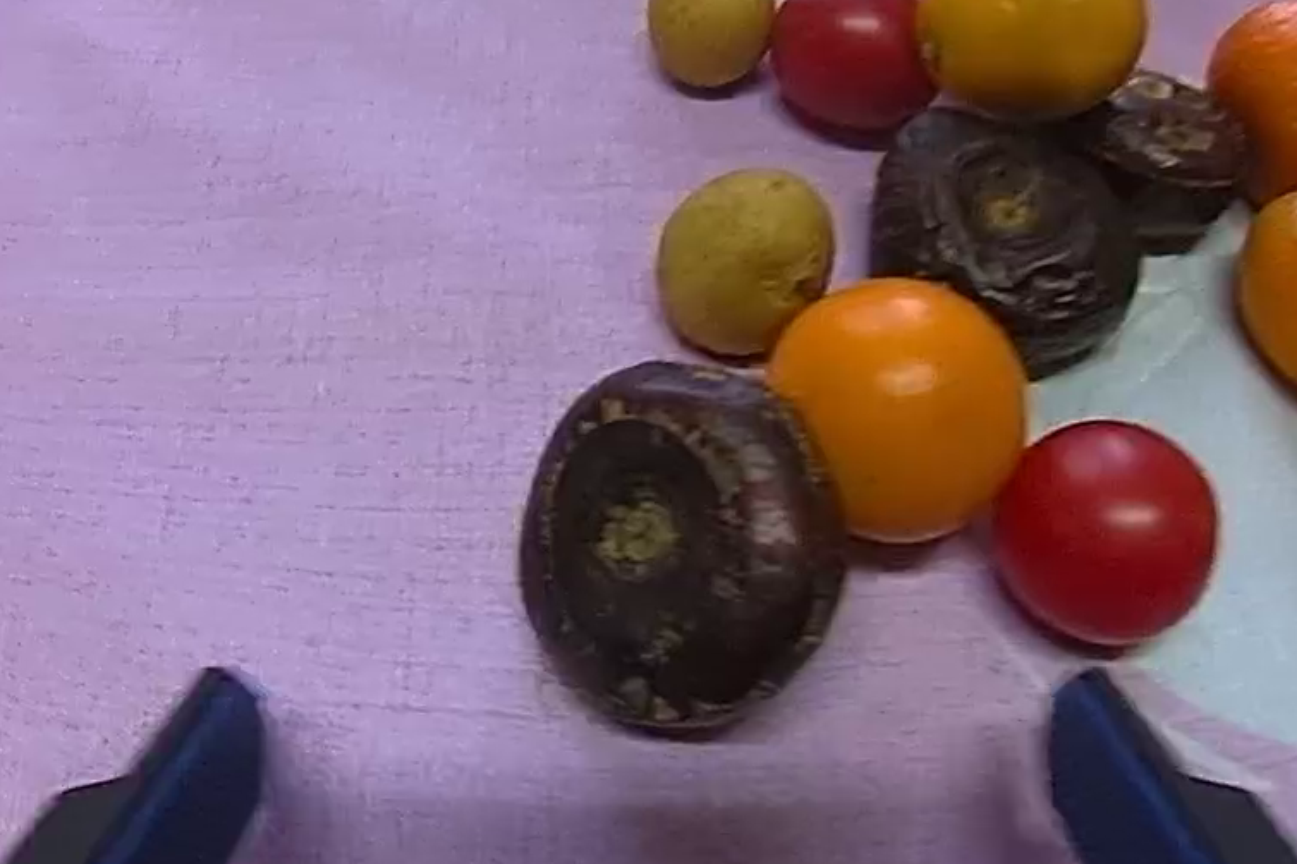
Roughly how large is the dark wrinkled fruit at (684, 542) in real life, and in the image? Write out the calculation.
Actual size ≈ 4.2 cm
Opposite edges: (638, 727), (727, 373)
Size in the image = sqrt((727 - 638)^2 + (727 - 373)^2) = 365 px
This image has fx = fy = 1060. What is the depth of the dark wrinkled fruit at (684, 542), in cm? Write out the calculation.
Depth = focal length * actual size / size in the image = 1060 * 4.2 / 365 = 12.2 cm
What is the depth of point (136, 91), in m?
0.192
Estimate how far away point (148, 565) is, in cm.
13.8
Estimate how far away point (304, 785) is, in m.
0.123
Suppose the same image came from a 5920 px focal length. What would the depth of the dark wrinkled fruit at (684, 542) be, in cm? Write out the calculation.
Depth = focal length * actual size / size in the image = 5920 * 4.2 / 365 = 68.1 cm
